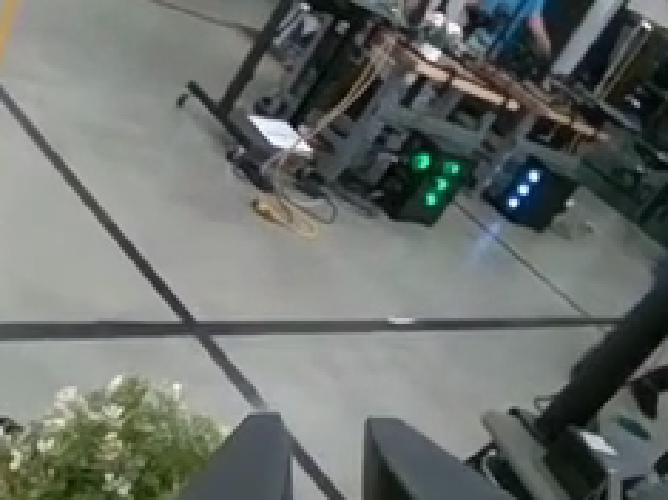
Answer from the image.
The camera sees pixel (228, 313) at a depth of 315.2cm.
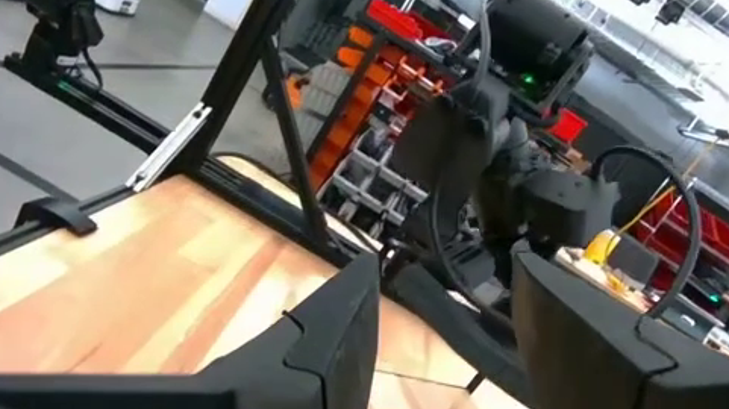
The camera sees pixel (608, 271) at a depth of 248.3cm.
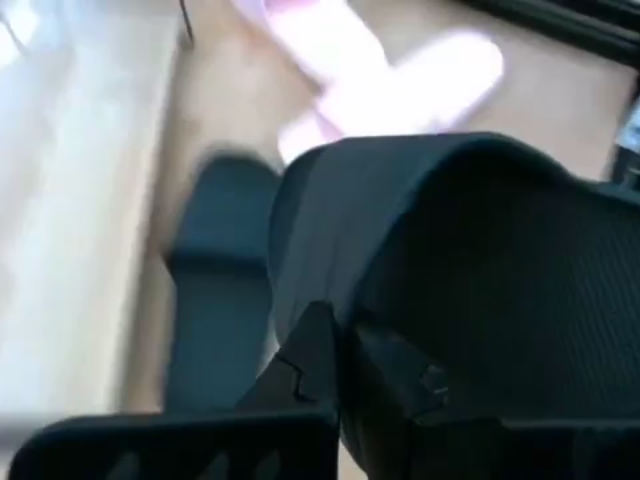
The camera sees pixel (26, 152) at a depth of 37.1cm.
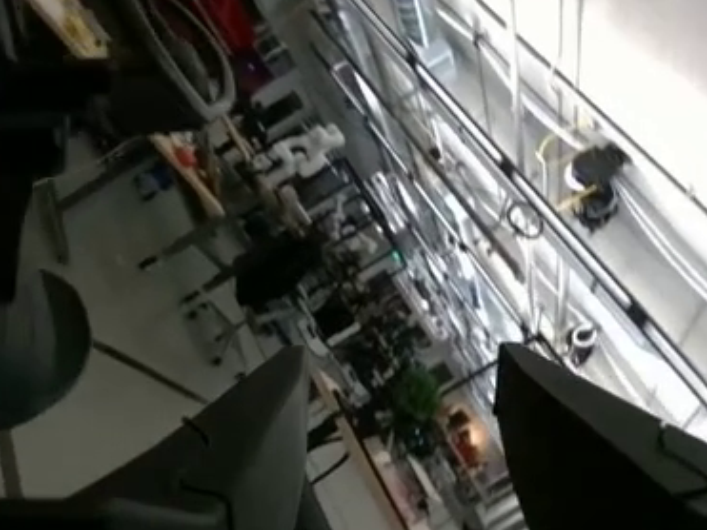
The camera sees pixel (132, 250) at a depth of 393.1cm.
